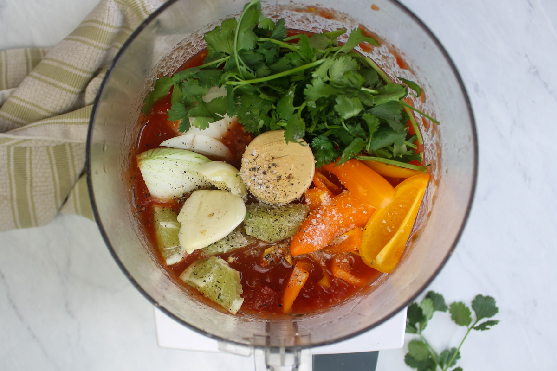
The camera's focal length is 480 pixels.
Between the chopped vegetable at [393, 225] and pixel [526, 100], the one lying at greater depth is pixel [526, 100].
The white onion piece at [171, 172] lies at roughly 10.8 in from the camera.
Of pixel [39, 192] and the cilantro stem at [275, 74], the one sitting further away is pixel [39, 192].
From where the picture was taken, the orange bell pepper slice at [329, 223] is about 10.7 in away.
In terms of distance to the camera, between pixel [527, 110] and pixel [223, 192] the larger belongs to pixel [527, 110].
